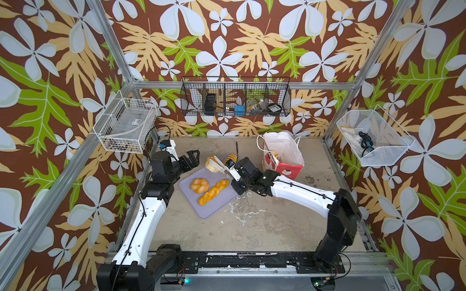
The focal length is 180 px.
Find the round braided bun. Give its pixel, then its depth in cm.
(198, 186), 96.3 cm
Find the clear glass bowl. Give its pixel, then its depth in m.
(257, 106), 0.971 m
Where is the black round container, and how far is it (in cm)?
(274, 108), 97.5 cm
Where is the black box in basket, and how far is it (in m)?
(209, 103), 1.028 m
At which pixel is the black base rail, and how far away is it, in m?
(174, 261), 0.641 m
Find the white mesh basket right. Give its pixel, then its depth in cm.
(376, 139), 83.4 cm
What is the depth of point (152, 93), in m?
1.018
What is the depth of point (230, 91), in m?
0.982
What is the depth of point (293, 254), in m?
0.780
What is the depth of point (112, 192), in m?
0.817
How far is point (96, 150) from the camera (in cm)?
72.6
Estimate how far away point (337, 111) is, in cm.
111.2
